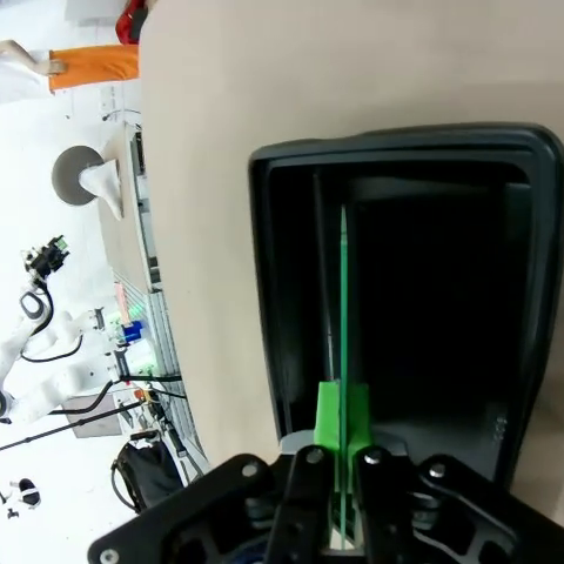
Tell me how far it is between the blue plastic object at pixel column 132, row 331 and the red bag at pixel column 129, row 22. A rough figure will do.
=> 80 inches
